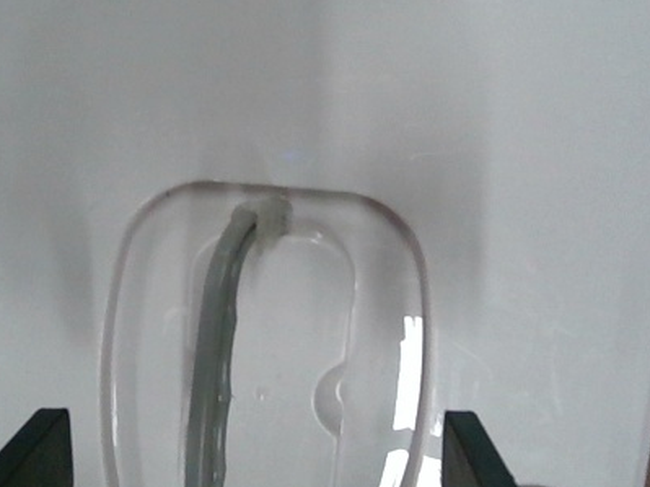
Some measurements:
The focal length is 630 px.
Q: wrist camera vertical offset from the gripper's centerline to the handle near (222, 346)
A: up 2.0 cm
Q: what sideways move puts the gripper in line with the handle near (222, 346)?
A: left 1.1 cm
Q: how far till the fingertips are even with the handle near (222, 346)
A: 2.1 cm
